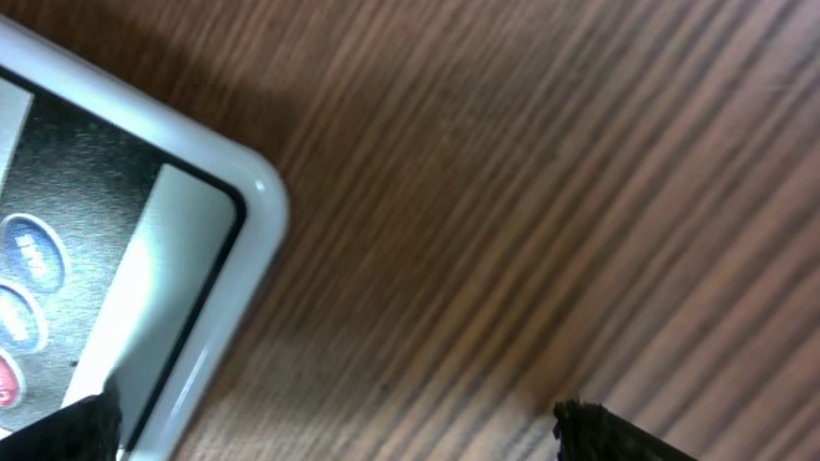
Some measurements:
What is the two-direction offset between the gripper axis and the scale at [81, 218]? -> left by 47 mm and up by 41 mm
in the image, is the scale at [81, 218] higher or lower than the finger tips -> higher
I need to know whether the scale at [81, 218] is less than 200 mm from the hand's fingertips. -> yes
